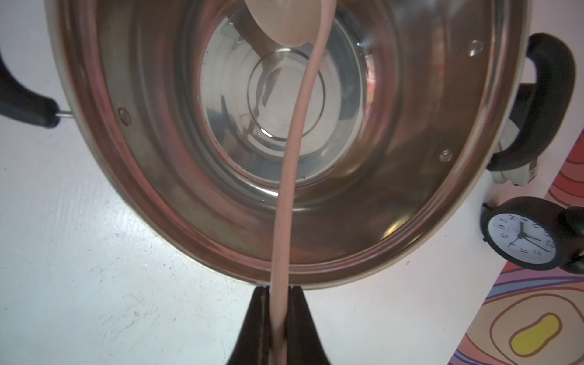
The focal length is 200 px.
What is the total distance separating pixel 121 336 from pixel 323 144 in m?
0.327

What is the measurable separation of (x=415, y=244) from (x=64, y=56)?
229mm

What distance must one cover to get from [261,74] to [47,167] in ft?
0.729

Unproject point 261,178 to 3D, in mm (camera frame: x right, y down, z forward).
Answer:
(-24, -4, 234)

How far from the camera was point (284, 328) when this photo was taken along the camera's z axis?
7.3 centimetres

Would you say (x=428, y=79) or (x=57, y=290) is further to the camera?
(x=57, y=290)

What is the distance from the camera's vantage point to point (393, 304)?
331mm

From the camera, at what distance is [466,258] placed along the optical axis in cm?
34.2

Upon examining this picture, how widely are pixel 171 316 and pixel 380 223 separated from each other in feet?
0.880

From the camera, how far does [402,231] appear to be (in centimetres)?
15.6

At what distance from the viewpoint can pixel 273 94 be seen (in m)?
0.219

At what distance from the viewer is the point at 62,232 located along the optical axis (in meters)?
0.210

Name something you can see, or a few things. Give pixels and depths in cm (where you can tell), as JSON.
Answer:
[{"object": "black alarm clock", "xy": [521, 235], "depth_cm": 28.5}, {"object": "wide steel pot", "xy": [152, 151], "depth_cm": 13.4}, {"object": "cream spoon", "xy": [292, 164]}]

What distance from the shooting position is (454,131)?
0.514 feet

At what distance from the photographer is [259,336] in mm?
65

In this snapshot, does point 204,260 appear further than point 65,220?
No

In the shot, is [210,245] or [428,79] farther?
[428,79]

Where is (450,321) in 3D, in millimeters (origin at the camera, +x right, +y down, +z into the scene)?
(306, 236, 370)
